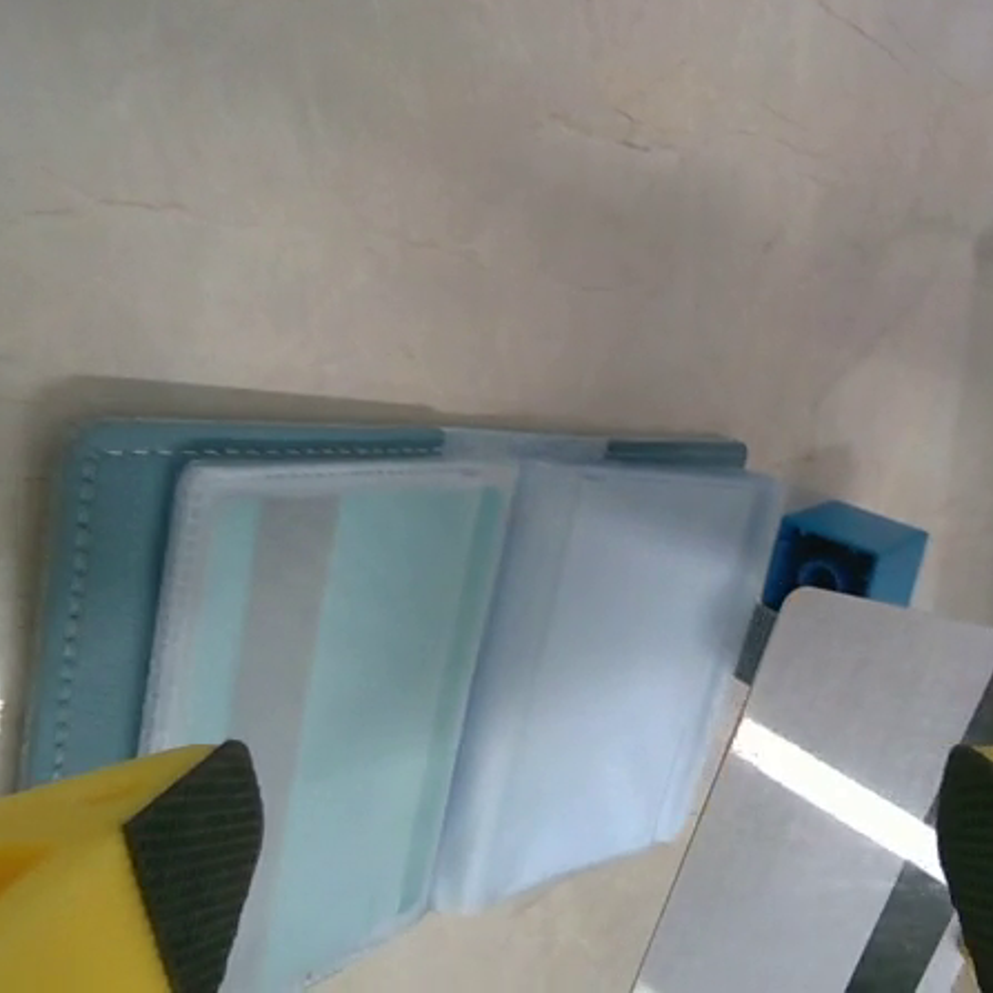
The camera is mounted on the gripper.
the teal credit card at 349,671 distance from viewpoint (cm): 13.6
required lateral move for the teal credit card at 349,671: left
